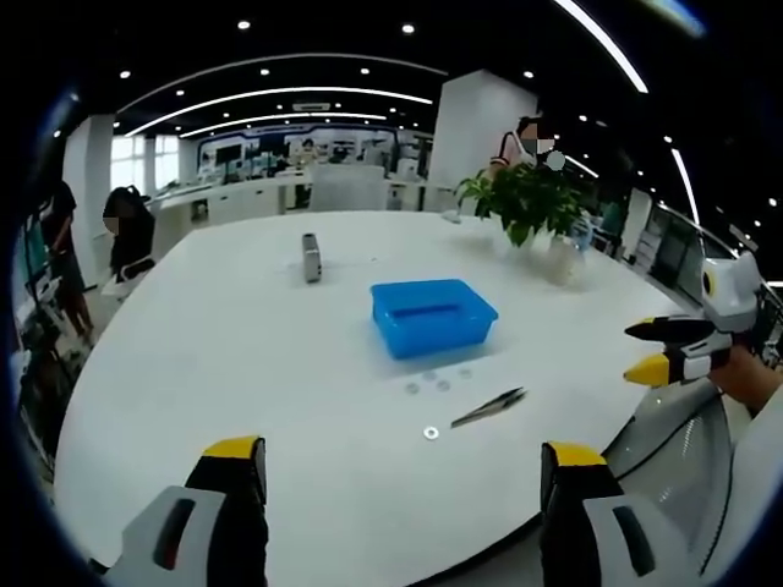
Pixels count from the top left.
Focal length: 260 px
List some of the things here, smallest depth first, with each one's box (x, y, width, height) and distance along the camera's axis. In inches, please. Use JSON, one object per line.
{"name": "metal tweezers", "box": [450, 388, 77, 40], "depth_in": 12.0}
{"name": "blue plastic box", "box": [371, 279, 127, 81], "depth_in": 16.8}
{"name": "green potted plant", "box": [458, 163, 122, 84], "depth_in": 22.9}

